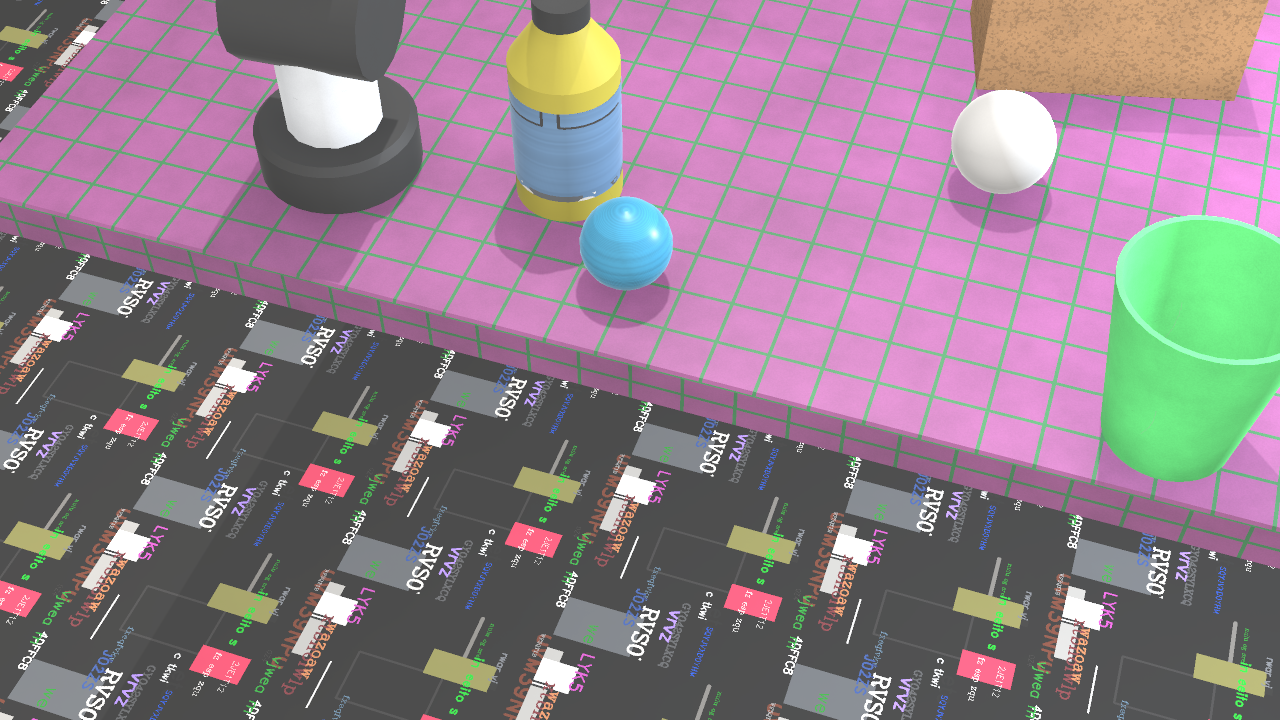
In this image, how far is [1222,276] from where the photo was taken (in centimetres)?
79.7

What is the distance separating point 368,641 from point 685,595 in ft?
0.93

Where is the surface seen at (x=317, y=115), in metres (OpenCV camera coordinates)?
(-0.172, -0.131, 0.897)

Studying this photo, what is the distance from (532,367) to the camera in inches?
35.04

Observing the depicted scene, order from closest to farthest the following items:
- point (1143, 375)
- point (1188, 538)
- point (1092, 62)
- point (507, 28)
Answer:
point (1143, 375) → point (1188, 538) → point (1092, 62) → point (507, 28)

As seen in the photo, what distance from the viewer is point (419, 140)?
3.094ft

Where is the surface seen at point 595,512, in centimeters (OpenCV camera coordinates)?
(-4.2, 14.3, 157.2)

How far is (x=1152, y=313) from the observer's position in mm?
814

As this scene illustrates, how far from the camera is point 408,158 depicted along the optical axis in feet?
3.05

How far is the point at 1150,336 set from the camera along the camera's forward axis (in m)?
0.73

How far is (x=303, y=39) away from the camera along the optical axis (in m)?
0.85

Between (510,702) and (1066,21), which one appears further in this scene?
(510,702)

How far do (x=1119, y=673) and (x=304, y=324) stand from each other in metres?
0.86

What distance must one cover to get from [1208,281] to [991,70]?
0.23m

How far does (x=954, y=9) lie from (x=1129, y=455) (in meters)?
0.36

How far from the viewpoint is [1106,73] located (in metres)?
0.98

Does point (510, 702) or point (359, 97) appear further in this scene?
point (510, 702)
